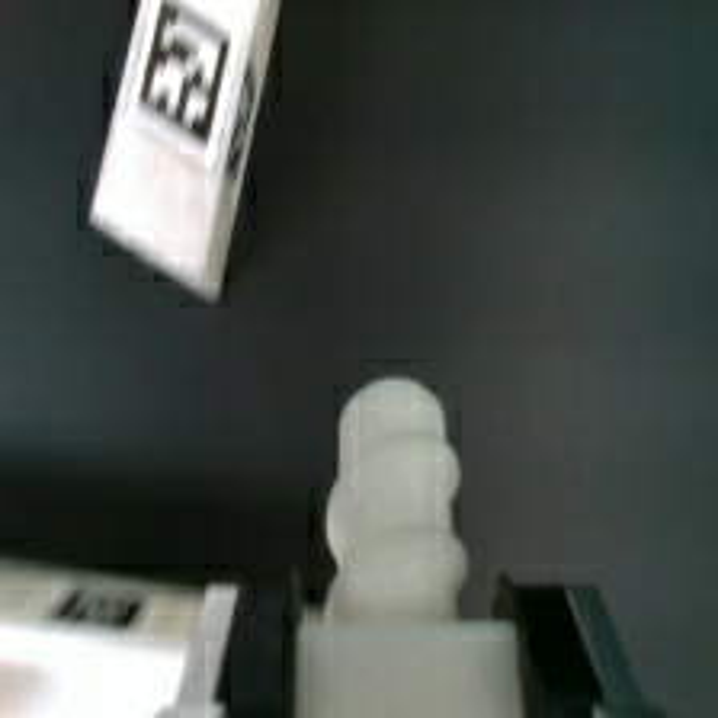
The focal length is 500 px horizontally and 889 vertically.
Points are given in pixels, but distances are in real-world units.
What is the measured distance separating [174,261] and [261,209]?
40 mm

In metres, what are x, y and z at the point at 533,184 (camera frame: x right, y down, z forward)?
(0.061, -0.034, 0.184)

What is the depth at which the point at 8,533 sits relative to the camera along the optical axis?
16.0cm

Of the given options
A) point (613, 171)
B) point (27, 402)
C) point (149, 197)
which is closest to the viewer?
point (149, 197)

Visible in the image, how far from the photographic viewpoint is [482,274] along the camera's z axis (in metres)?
0.18

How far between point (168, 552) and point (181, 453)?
1.9cm

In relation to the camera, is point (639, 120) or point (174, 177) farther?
point (639, 120)

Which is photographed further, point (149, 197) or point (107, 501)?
point (107, 501)

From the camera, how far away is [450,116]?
18.0cm

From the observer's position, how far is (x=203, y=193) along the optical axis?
0.14 m

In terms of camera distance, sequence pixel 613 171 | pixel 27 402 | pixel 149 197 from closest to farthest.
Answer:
pixel 149 197
pixel 27 402
pixel 613 171

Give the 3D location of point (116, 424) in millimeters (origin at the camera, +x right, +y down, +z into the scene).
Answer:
(-80, 13, 165)

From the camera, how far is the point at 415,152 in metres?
0.18

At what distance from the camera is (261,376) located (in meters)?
0.17

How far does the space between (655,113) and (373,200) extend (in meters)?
0.11

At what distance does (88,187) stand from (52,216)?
1.2 cm

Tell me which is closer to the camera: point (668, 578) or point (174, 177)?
point (174, 177)

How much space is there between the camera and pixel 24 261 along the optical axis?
16.2 centimetres

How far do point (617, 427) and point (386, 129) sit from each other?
0.341 feet

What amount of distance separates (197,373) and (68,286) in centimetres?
4.3

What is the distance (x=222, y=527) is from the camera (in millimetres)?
168

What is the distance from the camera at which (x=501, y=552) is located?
0.592ft

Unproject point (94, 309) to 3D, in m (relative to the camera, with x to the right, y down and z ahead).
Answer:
(-0.087, -0.008, 0.164)
